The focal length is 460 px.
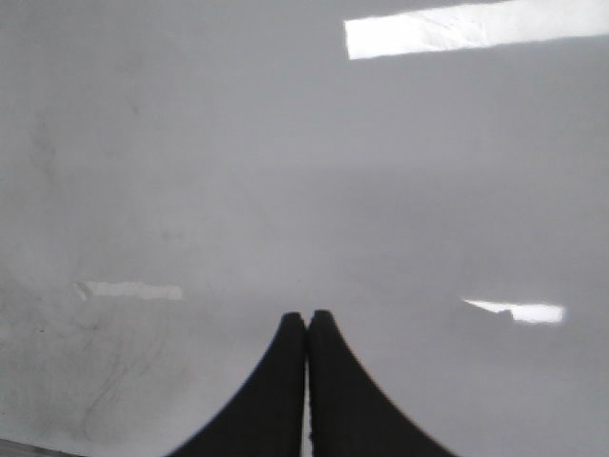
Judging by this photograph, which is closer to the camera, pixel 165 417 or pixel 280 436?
pixel 280 436

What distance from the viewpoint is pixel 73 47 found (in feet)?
0.970

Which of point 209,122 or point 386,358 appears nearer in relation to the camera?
point 386,358

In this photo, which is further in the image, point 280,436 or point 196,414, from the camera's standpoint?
point 196,414

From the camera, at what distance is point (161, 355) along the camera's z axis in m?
0.268

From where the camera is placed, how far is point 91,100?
290mm

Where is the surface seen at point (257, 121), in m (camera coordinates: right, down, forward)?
(-0.028, -0.054, 0.261)

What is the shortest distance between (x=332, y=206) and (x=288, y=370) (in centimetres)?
16.7

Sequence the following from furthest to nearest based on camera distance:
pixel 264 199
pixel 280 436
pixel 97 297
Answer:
pixel 97 297, pixel 264 199, pixel 280 436

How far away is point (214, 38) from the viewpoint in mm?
271

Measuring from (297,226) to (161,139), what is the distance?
0.324 feet

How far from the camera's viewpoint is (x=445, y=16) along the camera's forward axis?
0.778 feet

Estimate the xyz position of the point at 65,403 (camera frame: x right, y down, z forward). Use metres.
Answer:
(-0.146, 0.111, 0.282)

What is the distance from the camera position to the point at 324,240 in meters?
0.247

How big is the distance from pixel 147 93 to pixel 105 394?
17.9 centimetres

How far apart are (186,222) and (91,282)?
72 mm

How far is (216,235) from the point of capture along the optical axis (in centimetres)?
26.4

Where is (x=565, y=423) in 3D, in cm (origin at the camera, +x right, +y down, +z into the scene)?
(11.8, 9.4, 21.5)

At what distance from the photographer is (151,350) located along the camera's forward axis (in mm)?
270

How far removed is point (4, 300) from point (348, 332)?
0.726 ft

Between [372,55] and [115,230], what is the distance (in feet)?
0.588

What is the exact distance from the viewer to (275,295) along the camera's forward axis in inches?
9.95

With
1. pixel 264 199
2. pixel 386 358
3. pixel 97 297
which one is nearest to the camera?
pixel 386 358
